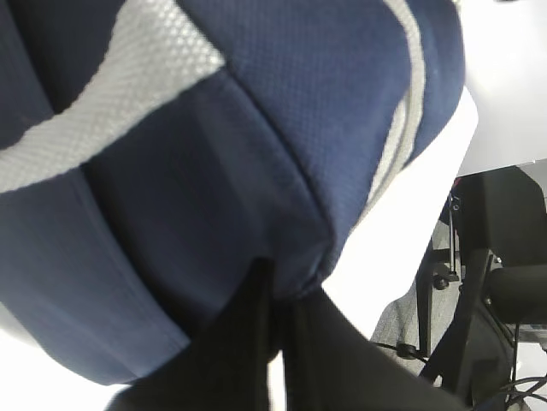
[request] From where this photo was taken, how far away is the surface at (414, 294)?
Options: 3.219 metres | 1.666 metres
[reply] 1.666 metres
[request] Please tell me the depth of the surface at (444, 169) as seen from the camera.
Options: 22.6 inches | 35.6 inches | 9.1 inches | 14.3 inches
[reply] 22.6 inches
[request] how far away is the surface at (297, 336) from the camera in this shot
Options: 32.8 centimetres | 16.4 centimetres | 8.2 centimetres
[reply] 8.2 centimetres
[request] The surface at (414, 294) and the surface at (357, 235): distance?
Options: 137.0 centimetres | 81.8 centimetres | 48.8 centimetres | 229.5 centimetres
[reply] 137.0 centimetres
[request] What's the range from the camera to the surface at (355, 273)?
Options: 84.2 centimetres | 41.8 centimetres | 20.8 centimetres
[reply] 41.8 centimetres
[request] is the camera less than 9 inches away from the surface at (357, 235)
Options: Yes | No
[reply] No
